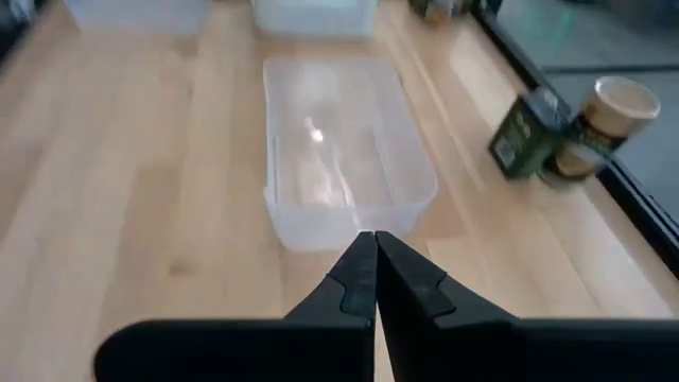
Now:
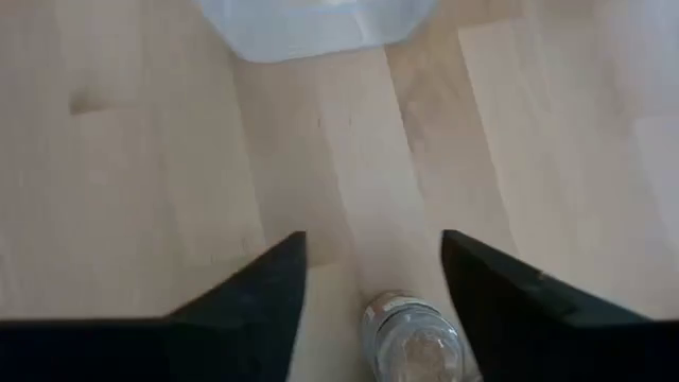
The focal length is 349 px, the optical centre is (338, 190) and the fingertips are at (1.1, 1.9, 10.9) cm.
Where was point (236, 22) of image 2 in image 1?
[286, 218]
